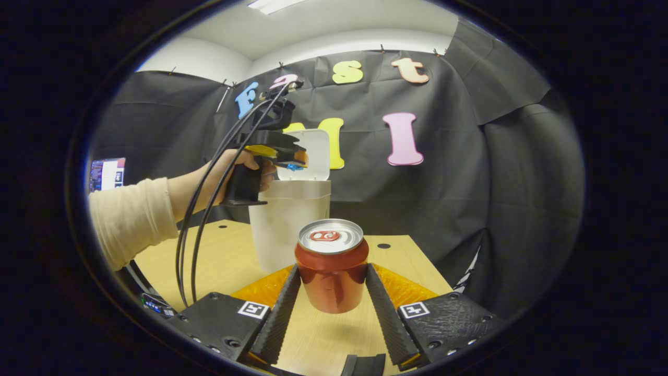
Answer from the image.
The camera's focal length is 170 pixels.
Which is the more faraway one, the bench @ (x=235, y=261) or the pop can @ (x=331, y=266)?
Answer: the bench
Quick sanity check: the spot at (x=320, y=257) more than 80 millimetres out from the camera?
Answer: yes
how far apart the bench @ (x=235, y=261) and the pop can @ (x=331, y=266)
Report lengths in millimetres. Roughly is fine. Write numbers in words.
Answer: five hundred twenty-eight millimetres
How far is the spot at (x=411, y=187) from where the picture was taken, in millimetres? Roughly is fine. Write numbers in words.
Answer: seven hundred ten millimetres
Which object lies further away from the lens, the spot at (x=225, y=282) or the spot at (x=243, y=274)?
Answer: the spot at (x=243, y=274)
Say how far the spot at (x=341, y=178) is from the spot at (x=225, y=282). Report lengths in millimetres. Roughly is fine. Write numbers in words.
Answer: six hundred eighty-seven millimetres
What's the depth to the spot at (x=341, y=178), in millimetres? Roughly is fine. Write numbers in words.
Answer: eight hundred two millimetres
